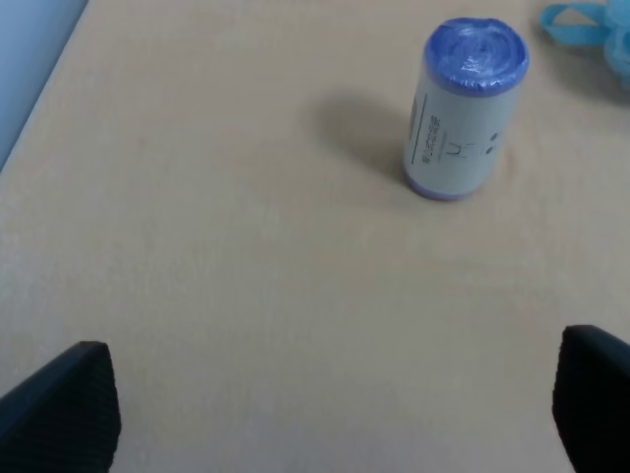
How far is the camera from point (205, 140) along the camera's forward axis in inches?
18.42

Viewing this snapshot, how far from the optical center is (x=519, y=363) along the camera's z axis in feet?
1.235

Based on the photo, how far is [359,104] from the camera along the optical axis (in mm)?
493

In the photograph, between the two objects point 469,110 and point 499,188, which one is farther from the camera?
point 499,188

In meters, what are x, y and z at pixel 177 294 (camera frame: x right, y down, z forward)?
(-0.092, 0.037, 0.396)

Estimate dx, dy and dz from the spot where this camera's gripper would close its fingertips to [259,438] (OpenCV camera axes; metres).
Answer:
(-0.037, 0.087, 0.228)

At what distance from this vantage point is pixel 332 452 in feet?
1.131

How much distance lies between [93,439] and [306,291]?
0.961 ft

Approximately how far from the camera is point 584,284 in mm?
407

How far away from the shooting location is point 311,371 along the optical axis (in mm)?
370

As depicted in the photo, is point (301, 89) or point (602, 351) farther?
point (301, 89)

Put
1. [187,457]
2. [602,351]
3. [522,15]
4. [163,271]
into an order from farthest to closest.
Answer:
[522,15] > [163,271] > [187,457] > [602,351]

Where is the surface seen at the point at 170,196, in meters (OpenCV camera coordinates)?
(-0.107, -0.030, 0.438)

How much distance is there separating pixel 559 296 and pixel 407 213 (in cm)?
11.6

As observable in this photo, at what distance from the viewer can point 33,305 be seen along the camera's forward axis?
0.388 meters

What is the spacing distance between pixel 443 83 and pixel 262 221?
0.157 m

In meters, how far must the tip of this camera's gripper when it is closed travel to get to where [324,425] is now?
0.247

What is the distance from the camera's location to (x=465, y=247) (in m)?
0.421

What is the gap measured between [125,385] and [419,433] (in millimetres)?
177

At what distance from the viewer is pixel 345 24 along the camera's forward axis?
1.791 feet

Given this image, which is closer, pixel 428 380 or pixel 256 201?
pixel 428 380

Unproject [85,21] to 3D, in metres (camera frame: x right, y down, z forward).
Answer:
(-0.207, -0.193, 0.539)

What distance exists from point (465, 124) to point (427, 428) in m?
0.184

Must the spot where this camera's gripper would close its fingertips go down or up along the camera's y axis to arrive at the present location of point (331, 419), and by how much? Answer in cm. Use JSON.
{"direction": "down", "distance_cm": 7.9}

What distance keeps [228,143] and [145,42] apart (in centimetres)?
13.8

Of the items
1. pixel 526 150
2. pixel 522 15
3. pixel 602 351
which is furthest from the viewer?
pixel 522 15

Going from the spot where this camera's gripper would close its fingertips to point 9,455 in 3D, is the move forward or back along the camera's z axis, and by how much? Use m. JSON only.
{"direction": "back", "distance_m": 0.037}
